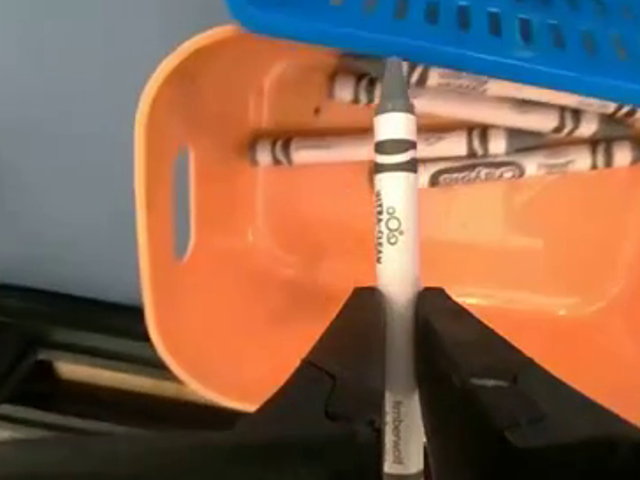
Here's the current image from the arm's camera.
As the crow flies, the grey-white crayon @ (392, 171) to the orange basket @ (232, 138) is 8.5 cm.
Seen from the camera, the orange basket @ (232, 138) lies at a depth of 17.2 cm.
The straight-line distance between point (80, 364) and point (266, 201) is 11.5 cm.
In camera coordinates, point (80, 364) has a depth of 24.3 cm.
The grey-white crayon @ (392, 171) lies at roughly 9.9 cm from the camera.
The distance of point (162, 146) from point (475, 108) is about 8.7 cm.
